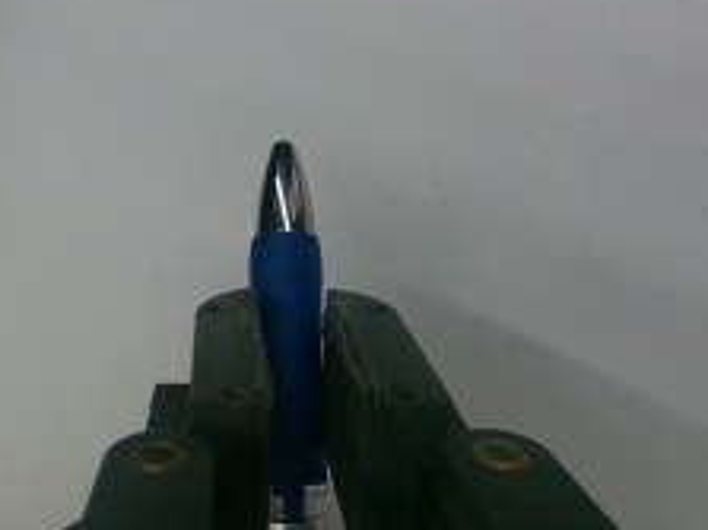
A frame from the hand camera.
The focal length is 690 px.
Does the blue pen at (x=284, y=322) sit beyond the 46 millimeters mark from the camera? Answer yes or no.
Yes.
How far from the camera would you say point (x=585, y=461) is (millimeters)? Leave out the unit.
125
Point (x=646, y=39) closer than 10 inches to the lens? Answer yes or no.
Yes.
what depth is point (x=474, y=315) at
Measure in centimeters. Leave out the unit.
13.7
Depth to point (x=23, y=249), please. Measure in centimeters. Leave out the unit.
15.8
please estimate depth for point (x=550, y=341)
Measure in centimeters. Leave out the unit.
13.3
